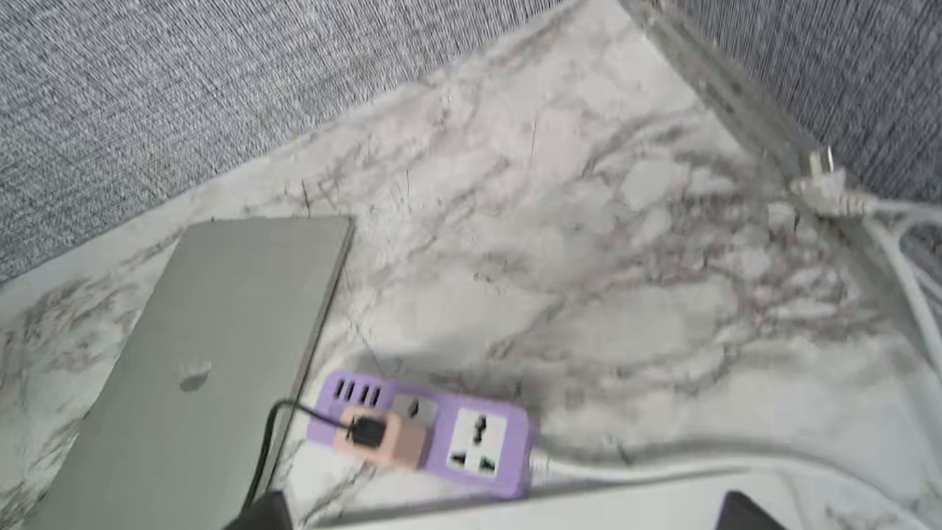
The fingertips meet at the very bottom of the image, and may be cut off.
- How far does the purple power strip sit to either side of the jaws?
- left: 0.019m
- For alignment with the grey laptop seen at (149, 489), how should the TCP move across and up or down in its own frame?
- left: 0.283m / down: 0.208m
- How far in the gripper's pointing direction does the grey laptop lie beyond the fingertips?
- 0.173m
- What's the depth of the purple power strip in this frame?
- 0.278m
